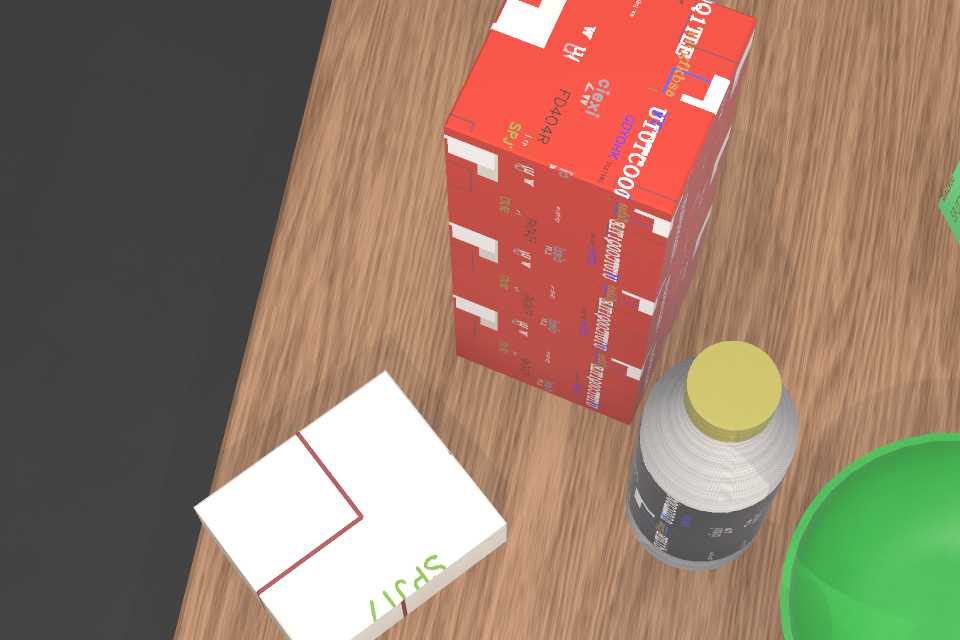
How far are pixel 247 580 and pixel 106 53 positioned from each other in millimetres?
885

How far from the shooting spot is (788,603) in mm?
739

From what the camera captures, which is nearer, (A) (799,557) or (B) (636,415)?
(A) (799,557)

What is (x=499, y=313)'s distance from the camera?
0.748 m

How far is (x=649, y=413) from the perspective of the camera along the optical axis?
697 mm

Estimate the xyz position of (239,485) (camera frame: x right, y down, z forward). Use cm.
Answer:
(-8.8, 6.1, 76.7)

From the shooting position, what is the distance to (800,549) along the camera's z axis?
2.477 ft

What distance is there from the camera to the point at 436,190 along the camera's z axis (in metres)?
0.837

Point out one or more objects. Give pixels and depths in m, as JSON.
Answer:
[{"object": "box", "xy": [587, 186], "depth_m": 0.616}]

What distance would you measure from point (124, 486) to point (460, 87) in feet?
2.219

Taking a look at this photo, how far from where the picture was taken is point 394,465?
0.769 metres

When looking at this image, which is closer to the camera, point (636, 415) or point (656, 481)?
point (656, 481)

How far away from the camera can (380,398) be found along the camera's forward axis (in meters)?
0.778

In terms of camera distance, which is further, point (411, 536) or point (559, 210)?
point (411, 536)

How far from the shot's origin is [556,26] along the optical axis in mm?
630

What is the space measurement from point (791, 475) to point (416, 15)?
0.246m

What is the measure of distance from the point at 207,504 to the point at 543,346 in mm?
136

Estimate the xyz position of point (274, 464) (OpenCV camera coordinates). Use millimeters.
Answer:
(-76, 53, 769)
